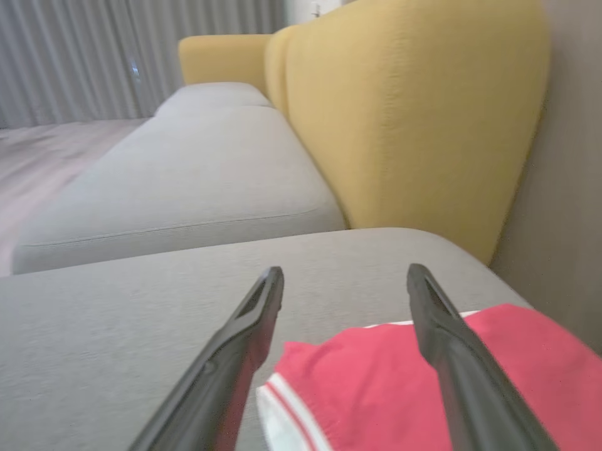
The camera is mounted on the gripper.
What distance separates pixel (446,43) from the camera?
A: 41.7 cm
B: 28.9 cm
C: 20.0 cm
A: 41.7 cm
What's the camera depth reading for the garment @ (378,383)?
A: 16.0 cm
B: 31.7 cm
A: 16.0 cm
Taking pixel (7,386) as the reference, how far behind it is pixel (39,161) in depth?
A: 192.2 cm
B: 110.9 cm
A: 192.2 cm
I'd like to know which is nearer the camera: pixel (57,321) or pixel (522,103).
A: pixel (57,321)
B: pixel (522,103)
A: pixel (57,321)
What depth does the camera see pixel (423,90) at?
A: 88.3 cm
B: 22.0 cm
C: 177.1 cm
D: 44.1 cm
D: 44.1 cm
How far is it from pixel (39,161) over to the garment @ (378,383)?
A: 90.6 cm
B: 53.1 cm
C: 263.8 cm
D: 154.6 cm
C: 263.8 cm
is the camera less than 800 cm away from pixel (266,19)
A: No
B: Yes
B: Yes
How far would I have to move to get from pixel (7,386) to pixel (266,19) in a straight line?
A: 355.0 cm
B: 688.5 cm
A: 355.0 cm
